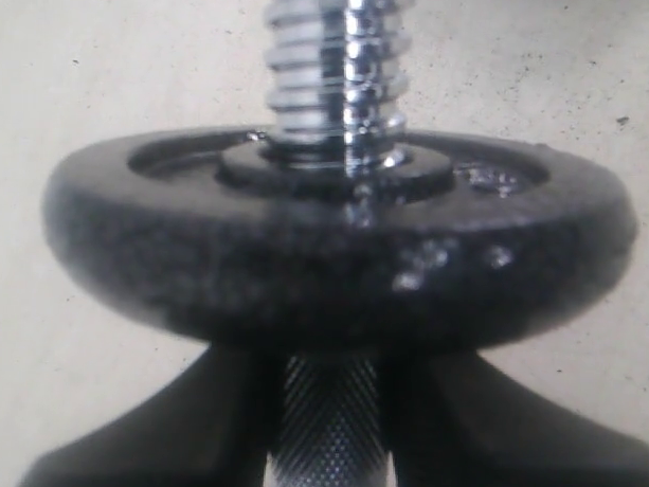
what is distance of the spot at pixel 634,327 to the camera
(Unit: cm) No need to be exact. Close to 16 cm.
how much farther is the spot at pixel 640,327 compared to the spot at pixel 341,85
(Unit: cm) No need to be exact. Roughly 7 cm farther from the camera.
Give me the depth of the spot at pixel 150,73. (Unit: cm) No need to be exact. It's roughly 27 cm from the lens.
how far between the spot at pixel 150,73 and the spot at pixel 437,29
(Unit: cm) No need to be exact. roughly 16 cm
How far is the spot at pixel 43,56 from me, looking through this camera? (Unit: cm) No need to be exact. About 32 cm from the camera.
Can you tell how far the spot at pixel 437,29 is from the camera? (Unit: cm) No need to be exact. It's roughly 20 cm from the lens.
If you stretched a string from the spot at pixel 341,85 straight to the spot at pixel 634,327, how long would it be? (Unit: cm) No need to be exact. About 13 cm, straight-line.
